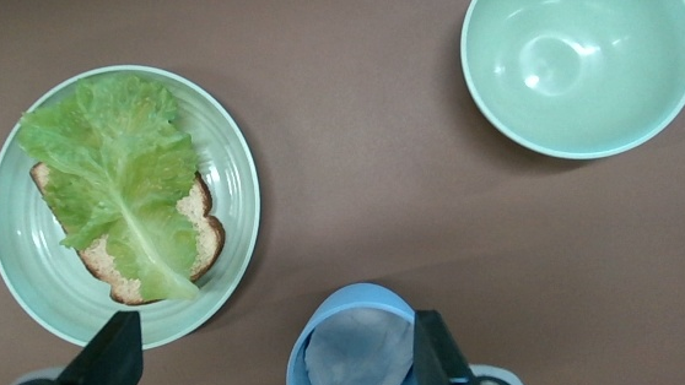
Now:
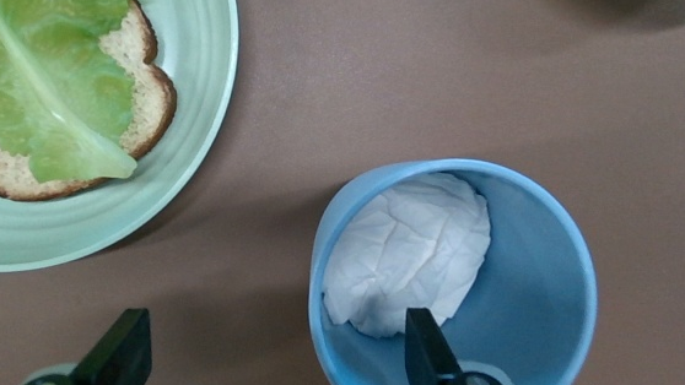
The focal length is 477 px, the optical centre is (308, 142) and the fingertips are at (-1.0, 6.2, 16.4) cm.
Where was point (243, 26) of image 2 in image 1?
[265, 185]
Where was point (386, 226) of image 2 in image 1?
[351, 326]
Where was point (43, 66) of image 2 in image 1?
[145, 227]
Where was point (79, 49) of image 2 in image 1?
[165, 212]
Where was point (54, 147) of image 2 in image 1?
[152, 280]
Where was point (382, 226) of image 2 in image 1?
[349, 326]
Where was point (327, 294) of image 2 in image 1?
[315, 370]
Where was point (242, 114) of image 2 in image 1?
[267, 242]
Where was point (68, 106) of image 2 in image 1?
[159, 254]
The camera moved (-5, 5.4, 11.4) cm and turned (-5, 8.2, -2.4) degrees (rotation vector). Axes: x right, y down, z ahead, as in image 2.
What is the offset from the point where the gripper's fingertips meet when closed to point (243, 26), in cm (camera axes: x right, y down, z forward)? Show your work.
Match in image 1: (265, 185)
Lens distortion: small
Corrected for the turn = (265, 185) rotated by (5, -8.2, 2.4) degrees = (194, 140)
Shift in y = 140 − 26 = 114 px
Pixels from centre = 140 − 142 = -2 px
Depth = (focal length × move down − pixels from centre × move ahead) ÷ shift = (477 × 5.4 − (-2) × 11.4) ÷ 114 = (2575.8 − (-22.8)) ÷ 114 = 2598.6 ÷ 114 = 22.8 cm
Right of the camera = (x − centre x) × depth ÷ focal length = (243 − 308) × 22.8 ÷ 477 = -3.1 cm
Down from the camera = (y − centre y) × depth ÷ focal length = (26 − 142) × 22.8 ÷ 477 = -5.5 cm
Offset = (right, down, depth) − fingertips = (-3.1, -5.5, 22.8) − (-1.0, 6.2, 16.4) = (-2.1, -11.7, 6.4) cm
Between the fingers? no
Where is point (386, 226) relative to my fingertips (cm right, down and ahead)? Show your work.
Match in image 1: (351, 326)
Lens distortion: small
Corrected for the turn = (351, 326) rotated by (5, -8.2, 2.4) degrees = (276, 280)
Shift in x = 276 − 386 = -110 px
Pixels from centre = 276 − 308 = -32 px
Depth = (focal length × move right − pixels from centre × move ahead) ÷ shift = (477 × (-5) − (-32) × 11.4) ÷ (-110) = (-2385 − (-364.8)) ÷ (-110) = -2020.2 ÷ (-110) = 18.4 cm
Right of the camera = (x − centre x) × depth ÷ focal length = (386 − 308) × 18.4 ÷ 477 = 3.0 cm
Down from the camera = (y − centre y) × depth ÷ focal length = (226 − 142) × 18.4 ÷ 477 = 3.2 cm
Offset = (right, down, depth) − fingertips = (3.0, 3.2, 18.4) − (-1.0, 6.2, 16.4) = (4.0, -3.0, 2.0) cm
Between the fingers? no
